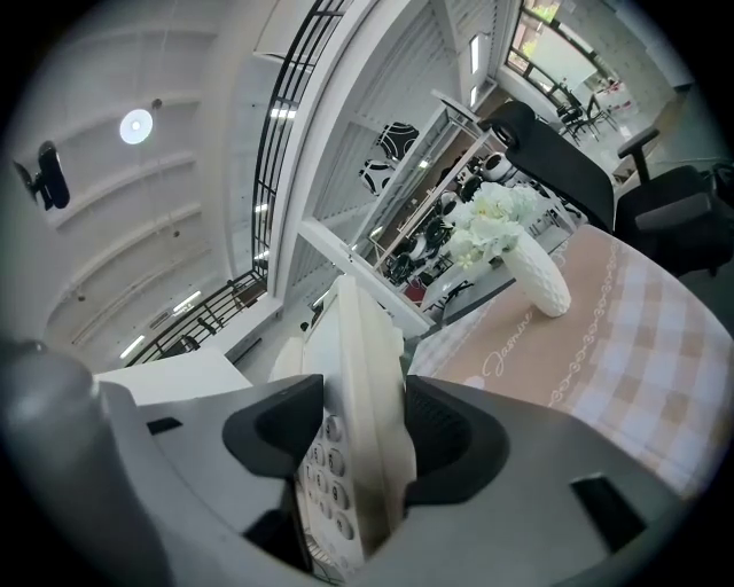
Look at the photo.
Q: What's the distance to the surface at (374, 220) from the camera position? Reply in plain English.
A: I'd say 2.21 meters.
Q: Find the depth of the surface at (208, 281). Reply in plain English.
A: That's 5.53 meters.
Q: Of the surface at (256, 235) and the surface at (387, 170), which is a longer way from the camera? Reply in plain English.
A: The surface at (256, 235), by depth.
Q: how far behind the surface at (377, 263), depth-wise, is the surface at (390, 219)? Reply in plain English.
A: Close to 4.39 meters.
